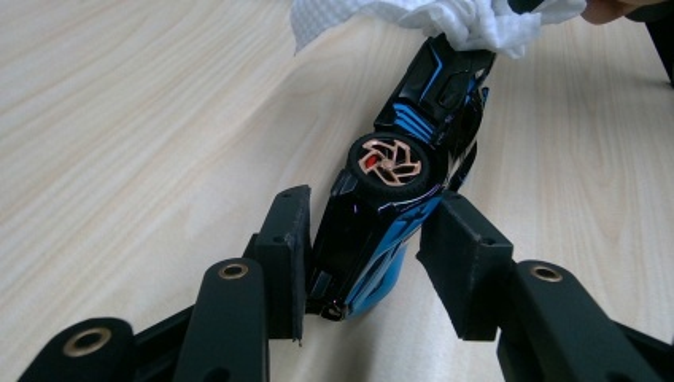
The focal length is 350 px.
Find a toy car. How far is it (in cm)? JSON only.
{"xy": [410, 159], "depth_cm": 9.0}
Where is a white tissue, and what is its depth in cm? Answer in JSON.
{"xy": [480, 24], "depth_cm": 10.7}
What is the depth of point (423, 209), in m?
0.09
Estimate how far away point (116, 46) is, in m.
0.21
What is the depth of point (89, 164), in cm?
15.8
